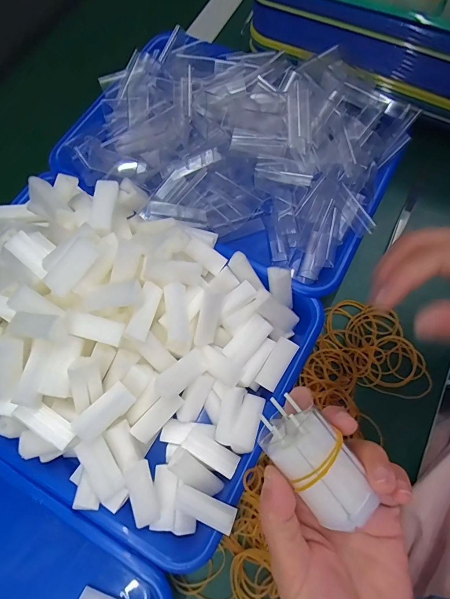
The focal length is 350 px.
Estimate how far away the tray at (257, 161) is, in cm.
36.6
